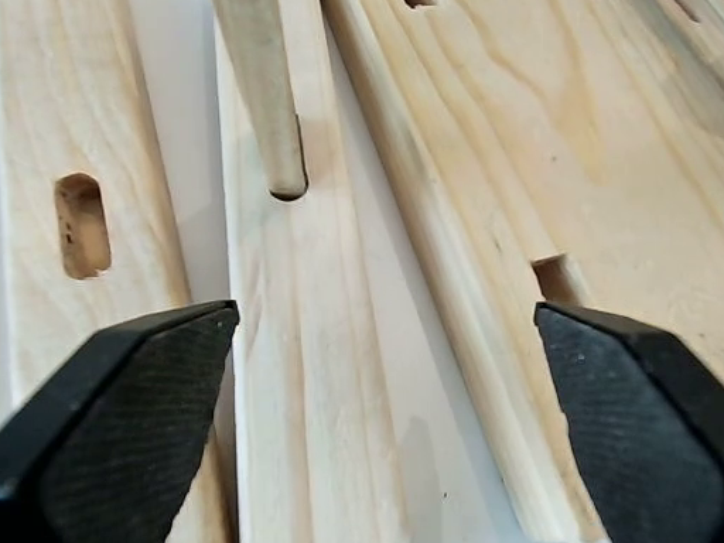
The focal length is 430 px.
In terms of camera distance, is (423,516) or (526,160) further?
(526,160)

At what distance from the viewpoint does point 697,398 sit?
2.13 inches

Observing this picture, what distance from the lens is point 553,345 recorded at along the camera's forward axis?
0.085 metres

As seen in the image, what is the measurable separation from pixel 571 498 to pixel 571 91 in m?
0.139

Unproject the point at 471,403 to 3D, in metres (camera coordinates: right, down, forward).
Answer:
(0.035, 0.042, 0.132)

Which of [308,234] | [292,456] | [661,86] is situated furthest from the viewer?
[661,86]

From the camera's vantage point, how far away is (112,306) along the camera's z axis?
4.40 inches

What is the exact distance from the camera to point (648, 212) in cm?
14.1

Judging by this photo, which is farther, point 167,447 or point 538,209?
point 538,209

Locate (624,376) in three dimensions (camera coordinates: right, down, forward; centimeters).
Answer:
(4.0, 1.6, 6.3)

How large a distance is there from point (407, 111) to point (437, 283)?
59mm

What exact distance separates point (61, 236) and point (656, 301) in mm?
171

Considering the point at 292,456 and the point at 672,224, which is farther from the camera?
the point at 672,224

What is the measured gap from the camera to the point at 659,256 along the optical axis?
13.5 cm

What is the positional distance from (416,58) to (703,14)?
150 millimetres

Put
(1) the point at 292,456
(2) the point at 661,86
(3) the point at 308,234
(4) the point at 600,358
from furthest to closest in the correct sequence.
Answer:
1. (2) the point at 661,86
2. (3) the point at 308,234
3. (1) the point at 292,456
4. (4) the point at 600,358

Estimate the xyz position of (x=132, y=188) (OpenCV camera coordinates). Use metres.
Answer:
(-0.064, -0.023, 0.125)

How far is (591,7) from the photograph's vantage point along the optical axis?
0.599ft

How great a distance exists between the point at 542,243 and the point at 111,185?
127 millimetres

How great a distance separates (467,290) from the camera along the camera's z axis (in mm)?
124

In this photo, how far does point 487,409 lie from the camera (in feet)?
0.406

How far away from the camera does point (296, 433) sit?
103 mm

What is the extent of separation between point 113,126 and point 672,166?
186 millimetres
